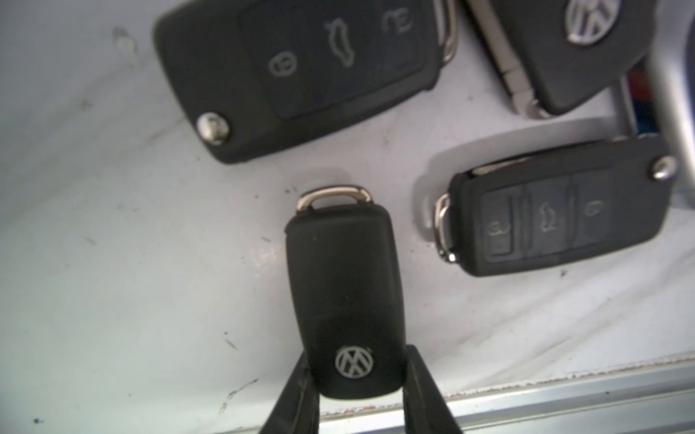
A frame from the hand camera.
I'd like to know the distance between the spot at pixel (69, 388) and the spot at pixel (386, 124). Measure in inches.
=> ~5.8 inches
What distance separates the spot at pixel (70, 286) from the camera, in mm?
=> ~80 millimetres
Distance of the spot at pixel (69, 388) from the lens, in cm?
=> ~9.1 centimetres
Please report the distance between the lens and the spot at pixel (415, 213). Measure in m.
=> ~0.079 metres
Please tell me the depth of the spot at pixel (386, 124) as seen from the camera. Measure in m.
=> ~0.070 metres
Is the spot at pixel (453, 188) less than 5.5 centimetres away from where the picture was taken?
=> no
